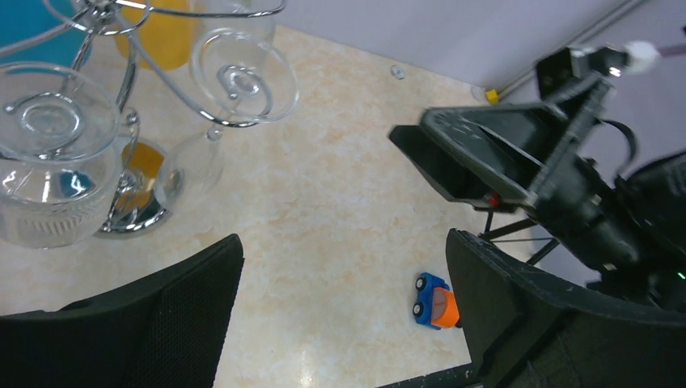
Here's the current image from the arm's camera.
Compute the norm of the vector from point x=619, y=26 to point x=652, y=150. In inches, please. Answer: 12 inches
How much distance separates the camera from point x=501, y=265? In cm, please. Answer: 10 centimeters
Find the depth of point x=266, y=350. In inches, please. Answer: 19 inches
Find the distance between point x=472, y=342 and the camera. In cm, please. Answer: 12 centimeters
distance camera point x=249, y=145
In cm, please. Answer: 60 centimeters
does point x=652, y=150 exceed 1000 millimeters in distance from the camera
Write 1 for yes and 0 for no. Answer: 0
